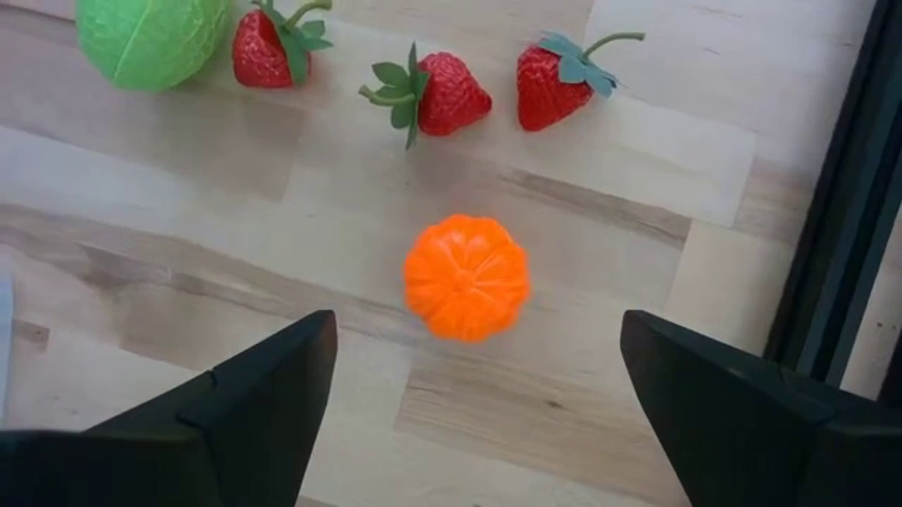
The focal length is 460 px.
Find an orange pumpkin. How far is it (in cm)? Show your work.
Position in the image: (465, 266)
Opposite edges: (467, 217), (467, 341)
Apparent size = 341 − 217 = 124 px
True size ≈ 4.9 cm
Distance = focal length × true size / apparent size = 460 × 4.9 / 124 = 18.2 cm
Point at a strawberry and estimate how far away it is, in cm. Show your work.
Position in the image: (437, 99)
Opposite edges: (392, 119), (465, 63)
Apparent size = √((465 − 392)² + (119 − 63)²) = 92 px
True size ≈ 3.9 cm
Distance = focal length × true size / apparent size = 460 × 3.9 / 92 = 19.5 cm
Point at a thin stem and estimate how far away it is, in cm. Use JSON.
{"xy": [630, 35], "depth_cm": 20.3}
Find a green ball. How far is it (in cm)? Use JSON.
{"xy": [148, 40], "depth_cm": 17.1}
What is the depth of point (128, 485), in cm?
4.4
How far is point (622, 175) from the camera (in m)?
0.206
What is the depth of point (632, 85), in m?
0.204
